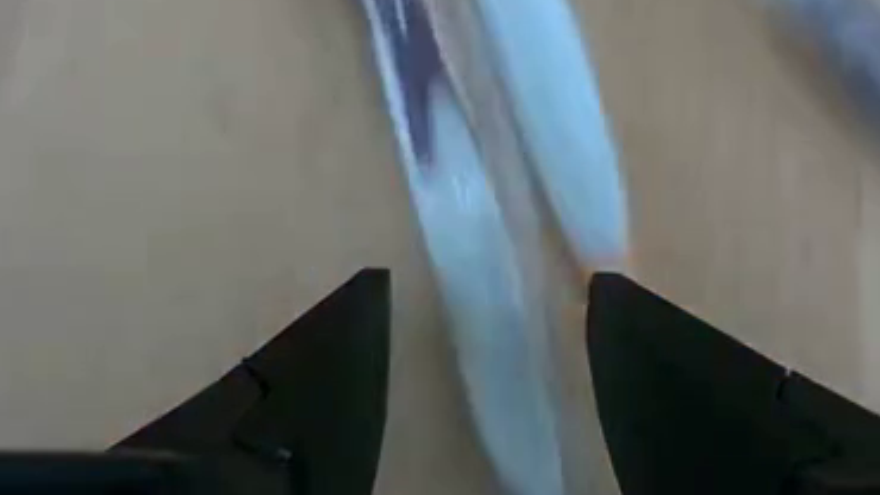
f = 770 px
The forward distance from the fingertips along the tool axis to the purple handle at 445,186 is 1.8 cm.
